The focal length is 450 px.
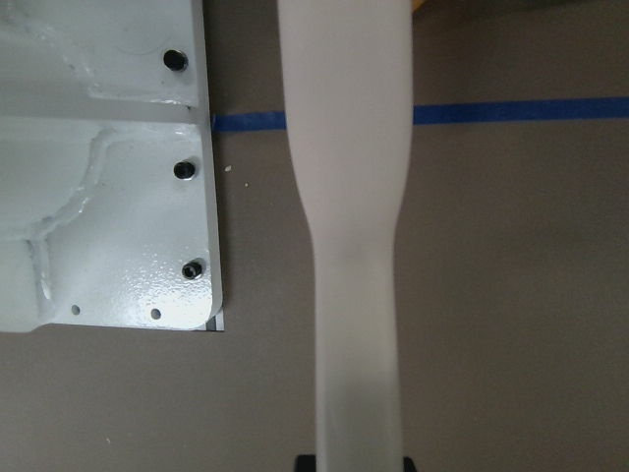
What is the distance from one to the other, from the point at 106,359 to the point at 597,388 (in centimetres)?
31.0

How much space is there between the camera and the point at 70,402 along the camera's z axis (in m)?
0.334

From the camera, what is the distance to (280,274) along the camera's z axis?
27.9 cm

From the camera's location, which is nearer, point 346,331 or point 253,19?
point 346,331

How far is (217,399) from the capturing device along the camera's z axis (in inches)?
12.01

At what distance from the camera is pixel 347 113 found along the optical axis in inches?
4.74

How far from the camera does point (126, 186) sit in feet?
0.911

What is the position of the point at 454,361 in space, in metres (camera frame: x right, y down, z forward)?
(0.081, 0.074, 0.265)

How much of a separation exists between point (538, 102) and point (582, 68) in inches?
0.98

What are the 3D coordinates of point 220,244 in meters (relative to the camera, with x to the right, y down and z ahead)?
(-0.059, 0.006, 0.284)

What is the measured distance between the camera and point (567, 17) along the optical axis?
0.725ft

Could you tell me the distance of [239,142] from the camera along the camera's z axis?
270mm

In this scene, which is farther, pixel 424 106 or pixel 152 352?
pixel 152 352

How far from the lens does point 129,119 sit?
236mm

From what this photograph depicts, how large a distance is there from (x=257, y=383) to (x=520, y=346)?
0.162 meters

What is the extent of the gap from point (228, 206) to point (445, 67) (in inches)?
5.75

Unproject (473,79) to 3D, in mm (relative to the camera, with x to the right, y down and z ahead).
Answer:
(82, -81, 235)

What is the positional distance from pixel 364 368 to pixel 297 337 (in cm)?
16.9

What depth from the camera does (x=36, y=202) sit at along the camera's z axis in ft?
0.876

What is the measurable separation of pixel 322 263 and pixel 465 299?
0.159m

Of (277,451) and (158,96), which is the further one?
(277,451)

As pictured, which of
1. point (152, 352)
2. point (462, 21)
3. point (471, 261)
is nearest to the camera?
point (462, 21)

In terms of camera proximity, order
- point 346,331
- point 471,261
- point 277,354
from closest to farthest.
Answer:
point 346,331 < point 471,261 < point 277,354
